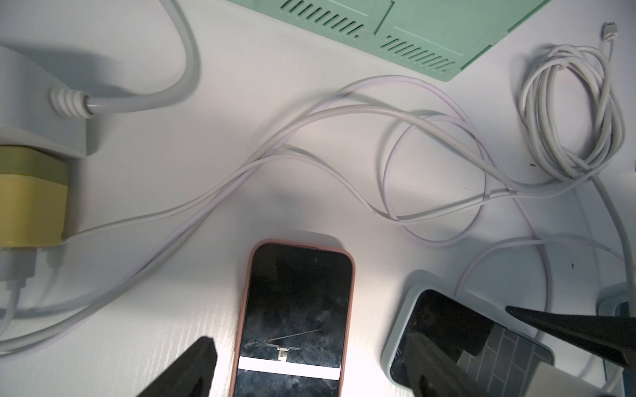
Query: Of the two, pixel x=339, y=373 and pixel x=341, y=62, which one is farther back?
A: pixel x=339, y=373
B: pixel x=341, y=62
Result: B
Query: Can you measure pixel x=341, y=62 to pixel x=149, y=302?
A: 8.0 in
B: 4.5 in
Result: A
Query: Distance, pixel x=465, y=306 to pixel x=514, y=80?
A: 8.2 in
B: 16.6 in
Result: A
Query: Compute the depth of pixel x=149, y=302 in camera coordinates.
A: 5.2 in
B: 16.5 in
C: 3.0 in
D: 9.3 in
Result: A
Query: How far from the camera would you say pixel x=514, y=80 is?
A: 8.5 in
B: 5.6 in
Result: A
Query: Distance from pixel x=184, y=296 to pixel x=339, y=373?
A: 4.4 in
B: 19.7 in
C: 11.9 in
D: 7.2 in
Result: A
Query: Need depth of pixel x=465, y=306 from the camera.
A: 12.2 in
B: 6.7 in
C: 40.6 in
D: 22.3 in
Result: B
